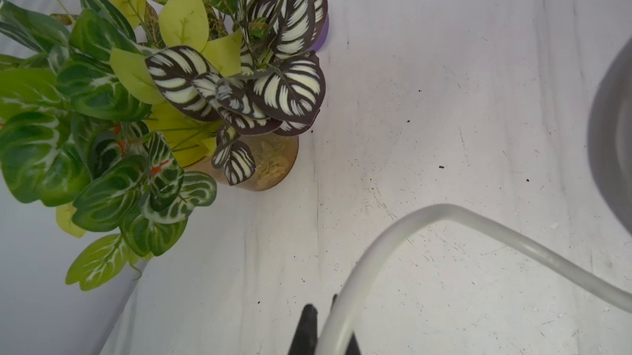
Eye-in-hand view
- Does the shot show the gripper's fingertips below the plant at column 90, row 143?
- yes
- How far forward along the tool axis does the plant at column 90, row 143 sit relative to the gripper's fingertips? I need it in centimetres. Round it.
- about 10 cm
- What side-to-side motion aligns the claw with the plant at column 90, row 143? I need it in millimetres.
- left by 163 mm
